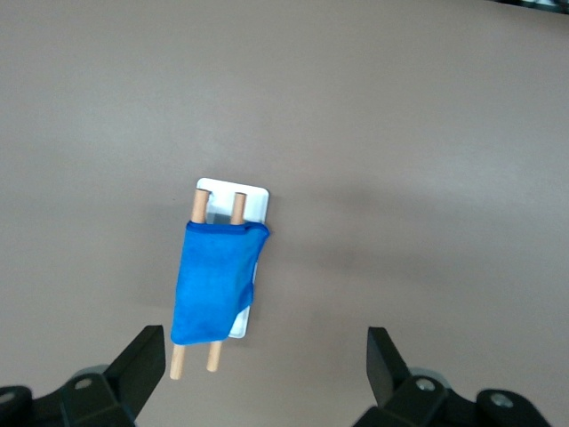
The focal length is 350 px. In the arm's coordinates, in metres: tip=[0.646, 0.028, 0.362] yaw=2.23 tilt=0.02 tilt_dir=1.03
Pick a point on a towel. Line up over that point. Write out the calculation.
Towel: at (220, 253)
Going straight down, the gripper lands at: (278, 232)
Gap right in the image: about -0.067 m
Gap up in the image: about -0.004 m
Image right, in the arm's axes = (cos(yaw), sin(yaw)) = (cos(2.23), sin(2.23)) = (-0.612, 0.790)
Image up, in the arm's axes = (-sin(yaw), cos(yaw)) = (-0.790, -0.612)
Move = gap right * image right + gap up * image up = -0.067 * (-0.612, 0.790) + (-0.004) * (-0.790, -0.612) = (0.044, -0.050) m
Target = tip + move = (0.646, 0.028) + (0.044, -0.050) = (0.690, -0.022) m
Distance to move = sqrt(0.044^2 + (-0.050)^2) = 0.067 m
Lined up to begin with (within 0.02 m)? 0.067 >= 0.02, so no
